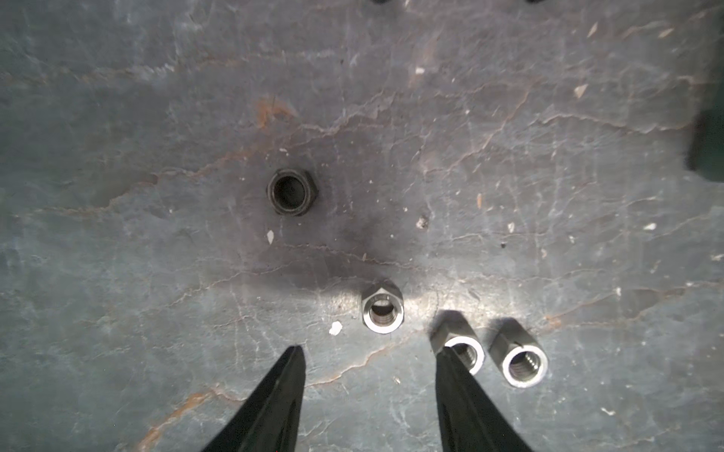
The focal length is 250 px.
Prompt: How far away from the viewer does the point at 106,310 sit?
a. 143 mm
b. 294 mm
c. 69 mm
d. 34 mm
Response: a

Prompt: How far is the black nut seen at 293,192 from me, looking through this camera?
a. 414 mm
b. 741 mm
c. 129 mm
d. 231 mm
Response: c

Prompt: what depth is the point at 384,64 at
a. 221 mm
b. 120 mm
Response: b

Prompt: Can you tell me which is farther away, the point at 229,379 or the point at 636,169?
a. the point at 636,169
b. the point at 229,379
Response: b

